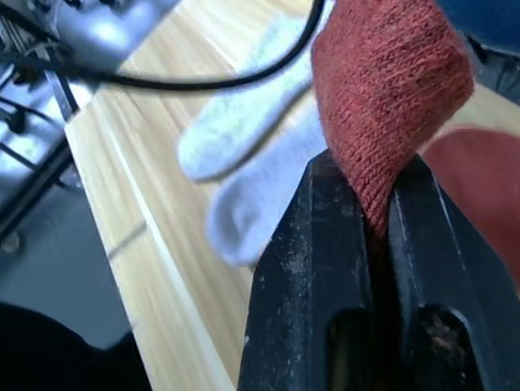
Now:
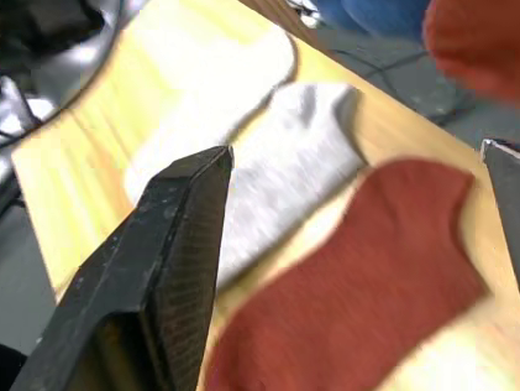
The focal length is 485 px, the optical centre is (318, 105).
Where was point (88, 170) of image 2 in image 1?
[139, 140]
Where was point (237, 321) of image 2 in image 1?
hidden
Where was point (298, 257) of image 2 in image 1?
hidden
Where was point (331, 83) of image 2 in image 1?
hidden
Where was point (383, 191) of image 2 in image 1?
[445, 159]
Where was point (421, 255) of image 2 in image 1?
[488, 224]
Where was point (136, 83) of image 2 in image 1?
[186, 57]
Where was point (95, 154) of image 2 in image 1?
[147, 125]
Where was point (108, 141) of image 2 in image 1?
[159, 113]
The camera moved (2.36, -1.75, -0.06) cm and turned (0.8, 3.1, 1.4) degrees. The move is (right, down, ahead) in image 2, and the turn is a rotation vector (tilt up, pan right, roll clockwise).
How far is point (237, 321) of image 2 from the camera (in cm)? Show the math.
In image 1: hidden, so can't triangulate
Estimated depth ≈ 28.8 cm
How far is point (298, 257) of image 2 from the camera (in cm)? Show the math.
In image 1: hidden, so can't triangulate
Estimated depth ≈ 31.4 cm
